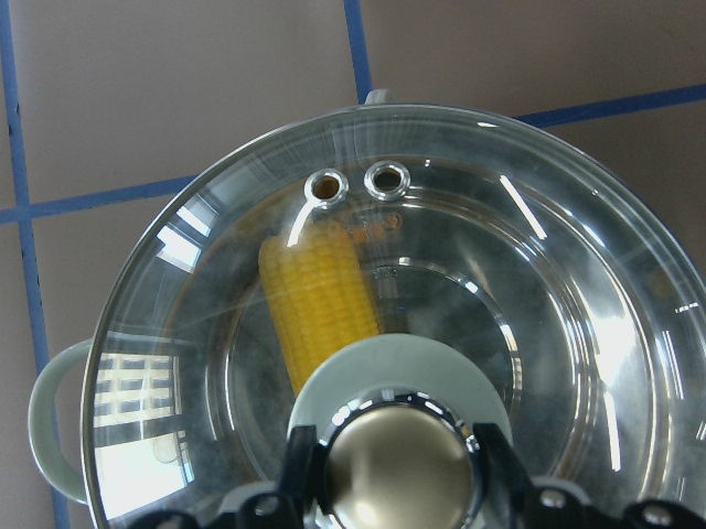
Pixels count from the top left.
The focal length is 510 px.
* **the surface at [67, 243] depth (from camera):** 34cm
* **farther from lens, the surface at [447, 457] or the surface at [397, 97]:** the surface at [397, 97]
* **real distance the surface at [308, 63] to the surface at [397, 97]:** 6cm
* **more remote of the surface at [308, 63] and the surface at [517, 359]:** the surface at [308, 63]
